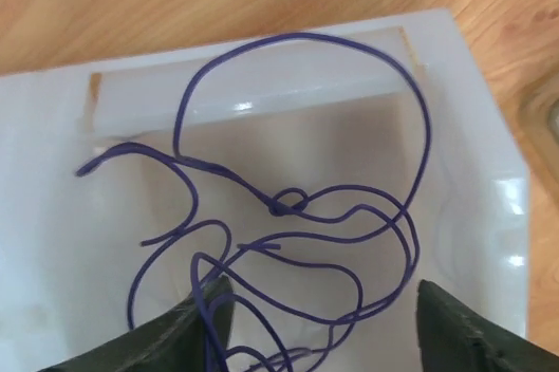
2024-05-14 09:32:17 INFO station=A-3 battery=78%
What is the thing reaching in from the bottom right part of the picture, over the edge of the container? Your dark gripper finger
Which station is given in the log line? A-3
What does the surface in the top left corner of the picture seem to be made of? Wood
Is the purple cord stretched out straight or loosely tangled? Loosely tangled
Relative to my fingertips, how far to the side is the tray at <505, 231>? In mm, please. Right 42mm
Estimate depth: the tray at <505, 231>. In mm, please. 104mm
